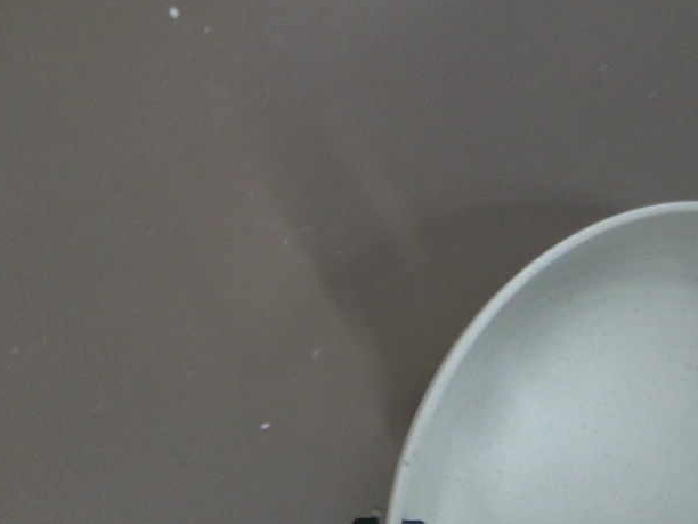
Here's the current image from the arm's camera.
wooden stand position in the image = Not in this picture.
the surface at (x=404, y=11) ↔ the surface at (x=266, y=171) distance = 74 mm.
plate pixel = (x=579, y=401)
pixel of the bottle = Not found.
